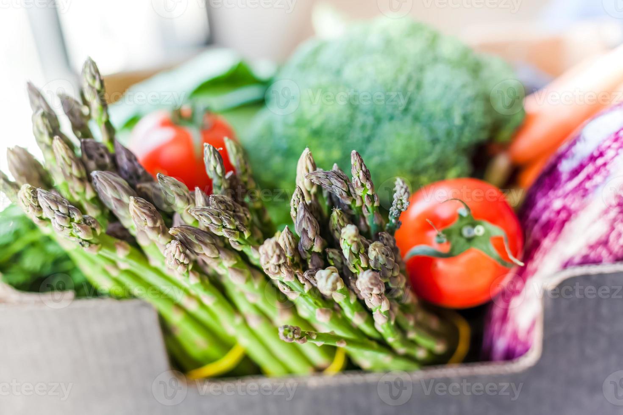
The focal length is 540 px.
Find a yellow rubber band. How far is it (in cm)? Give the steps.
Position in the image: (218, 364)
Edge pixels: (190, 379), (244, 351)
Size in pixels = √((244 - 190)² + (379 - 351)²) = 61 px
True size ≈ 3.5 cm
Distance from the camera = focal length × true size / size in pixels = 540 × 3.5 / 61 = 31.0 cm
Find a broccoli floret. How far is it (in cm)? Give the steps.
Position in the image: (392, 120)
Edge pixels: (254, 123), (519, 106)
Size in pixels = √((519 - 254)² + (123 - 106)²) = 266 px
True size ≈ 16.6 cm
Distance from the camera = focal length × true size / size in pixels = 540 × 16.6 / 266 = 33.7 cm
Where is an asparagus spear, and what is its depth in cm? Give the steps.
Position in the image: (109, 248)
Edge pixels: (22, 188), (229, 338)
Size in pixels = √((229 - 22)² + (338 - 188)²) = 256 px
True size ≈ 11.5 cm
Distance from the camera = focal length × true size / size in pixels = 540 × 11.5 / 256 = 24.3 cm
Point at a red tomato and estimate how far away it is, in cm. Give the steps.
Position in the image: (468, 264)
Edge pixels: (455, 307), (459, 178)
Size in pixels = √((459 - 455)² + (307 - 178)²) = 129 px
True size ≈ 6.7 cm
Distance from the camera = focal length × true size / size in pixels = 540 × 6.7 / 129 = 28.0 cm
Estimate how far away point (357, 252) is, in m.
0.23
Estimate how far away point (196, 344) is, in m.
0.30
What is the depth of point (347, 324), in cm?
25.6
